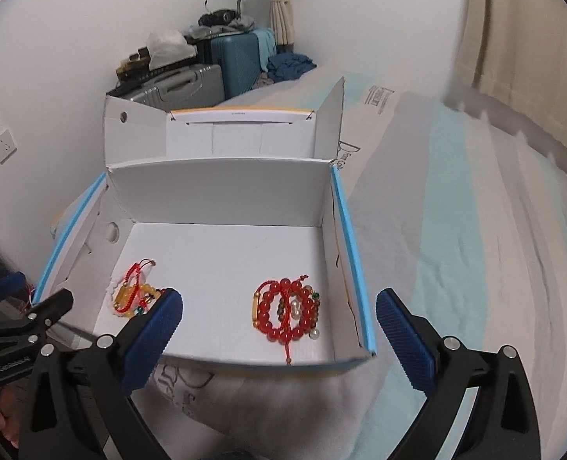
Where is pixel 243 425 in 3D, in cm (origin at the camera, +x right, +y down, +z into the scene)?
(-4.3, 21.3, 19.5)

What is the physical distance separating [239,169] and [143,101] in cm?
58.5

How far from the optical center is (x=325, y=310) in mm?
285

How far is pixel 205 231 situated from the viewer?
14.42 inches

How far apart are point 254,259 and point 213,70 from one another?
0.832 metres

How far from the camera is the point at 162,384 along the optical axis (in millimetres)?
237

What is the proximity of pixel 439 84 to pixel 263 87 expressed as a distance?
0.849m

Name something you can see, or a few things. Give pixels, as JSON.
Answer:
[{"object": "red bead bracelet", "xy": [286, 310]}]

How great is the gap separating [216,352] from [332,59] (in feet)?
4.317

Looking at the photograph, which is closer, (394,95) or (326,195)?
(326,195)

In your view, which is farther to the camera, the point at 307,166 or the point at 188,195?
the point at 188,195

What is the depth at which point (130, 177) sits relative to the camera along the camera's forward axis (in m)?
0.302

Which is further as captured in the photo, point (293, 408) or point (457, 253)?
point (457, 253)

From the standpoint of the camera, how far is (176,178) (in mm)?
309

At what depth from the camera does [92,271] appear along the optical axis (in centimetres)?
25.9

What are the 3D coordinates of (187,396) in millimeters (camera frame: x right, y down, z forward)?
(-117, 205, 225)

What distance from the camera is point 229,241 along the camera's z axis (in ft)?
1.164

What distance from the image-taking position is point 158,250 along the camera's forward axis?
1.113 feet
